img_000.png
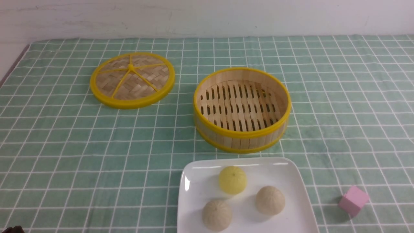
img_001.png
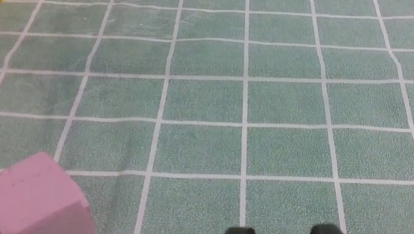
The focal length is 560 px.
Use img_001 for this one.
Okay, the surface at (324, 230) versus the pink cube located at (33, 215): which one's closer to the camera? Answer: the surface at (324, 230)
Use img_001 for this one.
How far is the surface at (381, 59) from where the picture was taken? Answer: 37.0 cm
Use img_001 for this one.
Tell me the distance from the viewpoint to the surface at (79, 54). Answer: 37.9 cm
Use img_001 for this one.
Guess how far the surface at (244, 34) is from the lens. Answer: 39.5 cm
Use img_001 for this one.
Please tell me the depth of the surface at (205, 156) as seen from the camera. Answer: 30.9 cm
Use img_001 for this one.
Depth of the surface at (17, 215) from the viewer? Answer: 23.4 cm
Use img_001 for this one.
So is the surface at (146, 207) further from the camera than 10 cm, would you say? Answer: yes
